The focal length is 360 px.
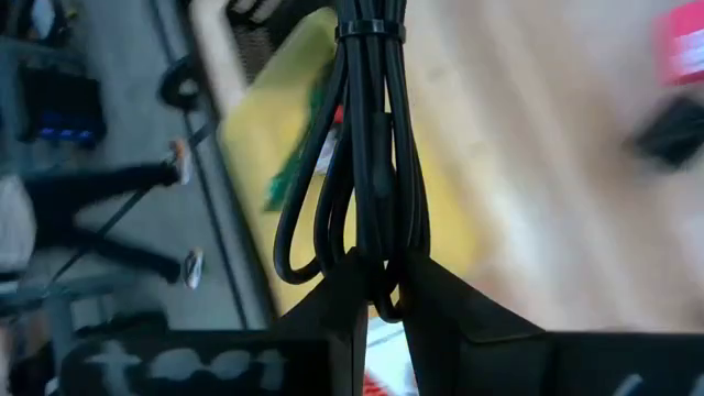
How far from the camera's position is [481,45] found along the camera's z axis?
0.946ft

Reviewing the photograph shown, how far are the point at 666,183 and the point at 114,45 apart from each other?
3366mm

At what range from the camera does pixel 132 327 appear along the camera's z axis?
234.4 cm

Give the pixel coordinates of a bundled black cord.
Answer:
[369, 165]

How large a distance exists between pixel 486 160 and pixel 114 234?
335.1 centimetres

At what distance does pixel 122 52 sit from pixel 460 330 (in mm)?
3261

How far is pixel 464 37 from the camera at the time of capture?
0.971ft

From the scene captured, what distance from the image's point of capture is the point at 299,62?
0.35 meters

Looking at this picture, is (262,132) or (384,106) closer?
(384,106)

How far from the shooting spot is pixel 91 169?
10.041 ft

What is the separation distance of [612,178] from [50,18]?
419.2 cm

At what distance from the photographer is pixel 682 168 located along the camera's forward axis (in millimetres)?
220

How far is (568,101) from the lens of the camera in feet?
0.83

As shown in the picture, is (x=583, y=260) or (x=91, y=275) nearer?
(x=583, y=260)

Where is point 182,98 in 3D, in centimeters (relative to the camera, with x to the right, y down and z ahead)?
(-27.0, -16.2, 55.4)

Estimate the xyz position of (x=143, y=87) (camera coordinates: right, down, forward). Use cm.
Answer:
(-145.1, -78.6, 243.0)

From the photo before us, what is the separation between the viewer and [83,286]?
2.61m

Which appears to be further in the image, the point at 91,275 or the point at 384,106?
the point at 91,275

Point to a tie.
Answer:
[369,26]
